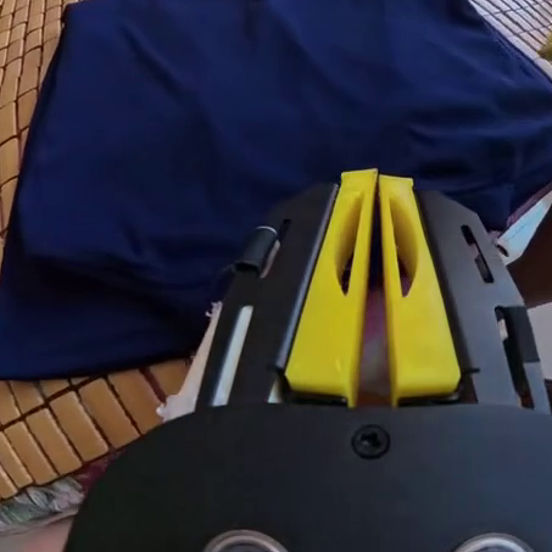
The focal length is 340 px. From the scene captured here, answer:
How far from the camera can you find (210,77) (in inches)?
9.68

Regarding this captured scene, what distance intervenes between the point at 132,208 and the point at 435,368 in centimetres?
21.3

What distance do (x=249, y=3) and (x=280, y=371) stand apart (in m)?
0.34

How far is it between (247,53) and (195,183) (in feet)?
0.41

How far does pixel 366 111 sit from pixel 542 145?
16.6cm

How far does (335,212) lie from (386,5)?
0.994 ft

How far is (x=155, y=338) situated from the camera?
20.8 centimetres

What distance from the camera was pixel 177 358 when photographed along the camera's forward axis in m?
0.21

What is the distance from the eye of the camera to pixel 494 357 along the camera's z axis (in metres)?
0.06

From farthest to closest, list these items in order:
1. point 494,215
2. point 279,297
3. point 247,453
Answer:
point 494,215 → point 279,297 → point 247,453

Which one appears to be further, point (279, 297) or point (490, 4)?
point (490, 4)

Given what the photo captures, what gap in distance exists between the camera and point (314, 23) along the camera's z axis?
0.25m

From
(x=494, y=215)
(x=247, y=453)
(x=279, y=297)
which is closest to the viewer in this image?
(x=247, y=453)

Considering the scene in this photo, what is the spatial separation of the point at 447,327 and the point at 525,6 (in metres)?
0.50

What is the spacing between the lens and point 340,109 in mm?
233

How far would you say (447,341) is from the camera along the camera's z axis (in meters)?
0.07

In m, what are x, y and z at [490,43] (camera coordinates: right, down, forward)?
(0.210, -0.232, 0.241)

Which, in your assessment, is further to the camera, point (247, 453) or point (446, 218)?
point (446, 218)

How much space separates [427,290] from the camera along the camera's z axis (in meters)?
0.08

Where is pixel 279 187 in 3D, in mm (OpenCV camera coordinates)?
(1, -58, 224)

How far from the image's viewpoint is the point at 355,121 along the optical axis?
9.07 inches

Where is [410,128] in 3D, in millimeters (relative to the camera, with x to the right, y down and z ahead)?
(98, -109, 226)
